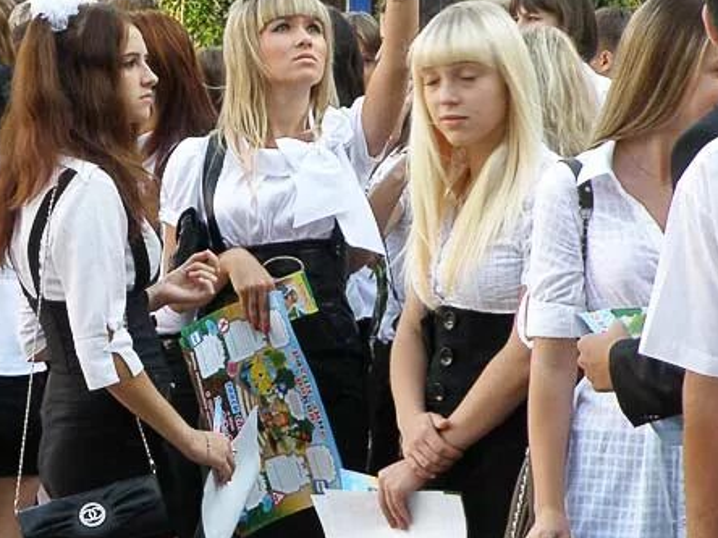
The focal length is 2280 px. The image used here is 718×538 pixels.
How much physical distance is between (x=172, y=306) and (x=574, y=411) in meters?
1.36

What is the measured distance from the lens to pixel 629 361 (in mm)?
3728

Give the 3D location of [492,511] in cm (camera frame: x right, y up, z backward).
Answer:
(26, -48, -446)

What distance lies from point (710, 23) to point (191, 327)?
151 cm

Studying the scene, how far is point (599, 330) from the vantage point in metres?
3.95

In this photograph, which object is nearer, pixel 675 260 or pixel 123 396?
pixel 675 260

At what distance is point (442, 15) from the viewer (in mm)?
4682

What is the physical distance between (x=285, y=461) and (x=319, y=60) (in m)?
1.11

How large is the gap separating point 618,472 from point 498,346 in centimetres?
55

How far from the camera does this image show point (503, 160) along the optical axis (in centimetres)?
457

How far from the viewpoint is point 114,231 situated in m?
4.62

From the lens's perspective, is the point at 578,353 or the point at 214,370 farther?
the point at 214,370

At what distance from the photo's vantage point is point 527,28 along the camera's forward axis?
511 cm

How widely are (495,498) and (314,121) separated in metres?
1.74

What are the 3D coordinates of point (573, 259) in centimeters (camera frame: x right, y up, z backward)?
(39, 2, -410)

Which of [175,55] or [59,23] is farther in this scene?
[175,55]

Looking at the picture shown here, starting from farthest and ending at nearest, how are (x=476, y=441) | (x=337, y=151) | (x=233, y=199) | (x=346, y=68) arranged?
(x=346, y=68), (x=337, y=151), (x=233, y=199), (x=476, y=441)

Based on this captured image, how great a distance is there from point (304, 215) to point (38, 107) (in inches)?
35.8

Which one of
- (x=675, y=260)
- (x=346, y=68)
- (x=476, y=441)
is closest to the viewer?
(x=675, y=260)

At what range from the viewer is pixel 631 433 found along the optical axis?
13.4 feet

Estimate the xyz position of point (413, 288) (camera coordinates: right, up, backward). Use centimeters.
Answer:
(11, -4, -470)

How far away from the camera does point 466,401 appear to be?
443 centimetres

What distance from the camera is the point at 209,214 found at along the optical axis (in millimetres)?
5477
